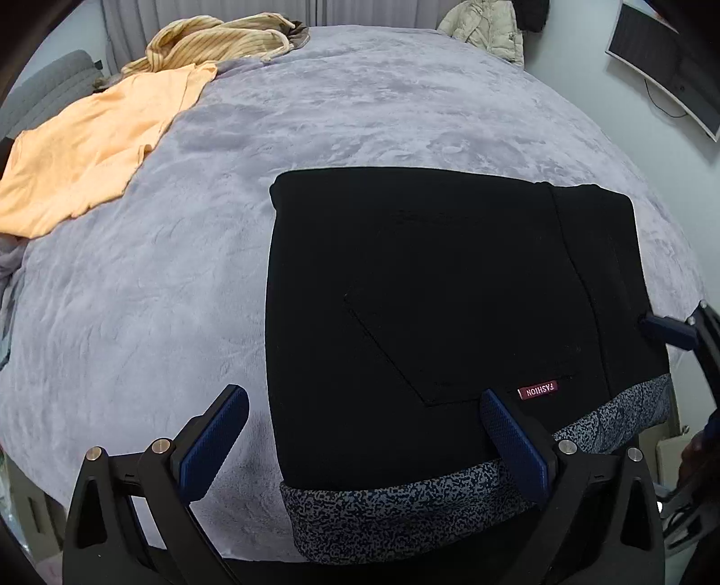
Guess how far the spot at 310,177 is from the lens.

The spot at 310,177 has a depth from the camera of 15.4 centimeters.

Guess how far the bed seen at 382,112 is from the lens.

The bed seen at 382,112 has a depth from the camera of 29.5 centimeters.

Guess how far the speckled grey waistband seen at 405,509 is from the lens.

The speckled grey waistband seen at 405,509 has a depth from the camera of 8.3 centimeters.

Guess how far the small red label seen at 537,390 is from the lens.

The small red label seen at 537,390 has a depth from the camera of 10.4 centimeters.

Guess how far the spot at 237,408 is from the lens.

The spot at 237,408 has a depth from the camera of 9.7 centimeters.

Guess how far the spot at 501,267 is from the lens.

The spot at 501,267 has a depth from the camera of 12.7 centimeters.

